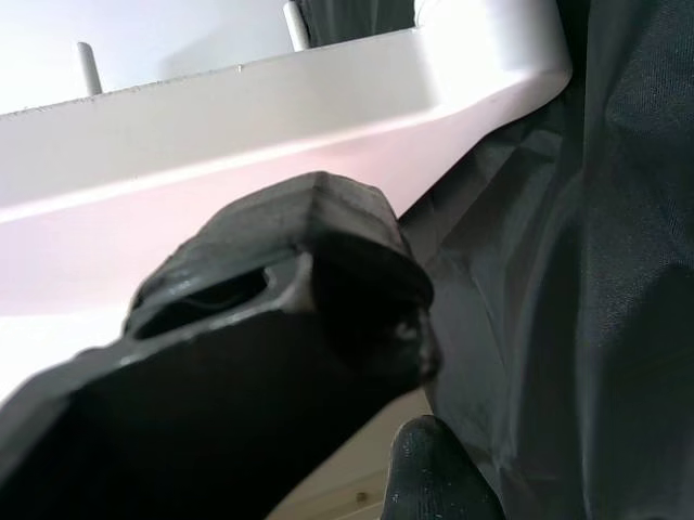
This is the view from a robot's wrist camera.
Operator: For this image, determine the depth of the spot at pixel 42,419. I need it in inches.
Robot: roughly 1.8 in
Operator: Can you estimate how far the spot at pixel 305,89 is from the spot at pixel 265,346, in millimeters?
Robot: roughly 119 mm
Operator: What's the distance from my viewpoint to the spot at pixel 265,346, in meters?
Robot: roughly 0.052 m
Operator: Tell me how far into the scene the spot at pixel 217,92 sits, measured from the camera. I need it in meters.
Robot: roughly 0.144 m
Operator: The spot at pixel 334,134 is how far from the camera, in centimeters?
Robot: roughly 15.2 cm
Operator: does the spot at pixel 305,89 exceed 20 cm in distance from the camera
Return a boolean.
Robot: false
